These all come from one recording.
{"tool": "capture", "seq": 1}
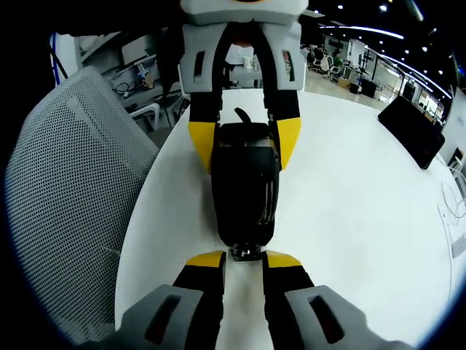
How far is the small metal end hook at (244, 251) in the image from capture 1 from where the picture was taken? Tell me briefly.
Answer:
Around 4.4 inches.
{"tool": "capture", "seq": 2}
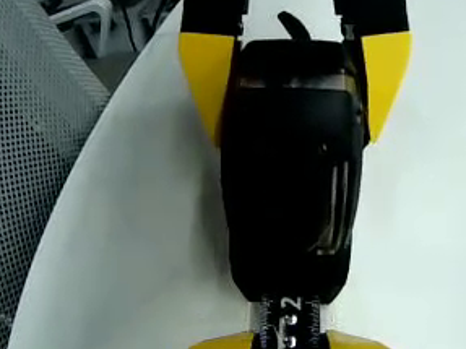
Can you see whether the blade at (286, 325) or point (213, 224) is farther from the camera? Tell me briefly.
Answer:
Point (213, 224), it's more distant.
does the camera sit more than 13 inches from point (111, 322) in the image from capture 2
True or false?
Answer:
False
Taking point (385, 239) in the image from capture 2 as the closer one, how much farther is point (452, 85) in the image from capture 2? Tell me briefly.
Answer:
Looks like 2.6 inches.
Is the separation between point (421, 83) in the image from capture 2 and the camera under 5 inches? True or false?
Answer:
False
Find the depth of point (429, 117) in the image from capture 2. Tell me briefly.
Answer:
It's about 7.6 inches away.
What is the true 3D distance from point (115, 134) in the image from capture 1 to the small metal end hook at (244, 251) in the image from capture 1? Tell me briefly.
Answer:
Just about 8.7 inches.
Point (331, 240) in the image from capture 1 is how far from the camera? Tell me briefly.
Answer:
Roughly 4.9 inches.
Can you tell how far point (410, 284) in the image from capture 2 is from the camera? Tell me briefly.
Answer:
Maybe 5.1 inches.
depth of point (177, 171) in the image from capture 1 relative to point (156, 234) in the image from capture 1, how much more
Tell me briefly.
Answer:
Around 2.2 inches, I think.
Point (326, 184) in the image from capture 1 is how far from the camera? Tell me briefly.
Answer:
Depth: 6.6 inches.
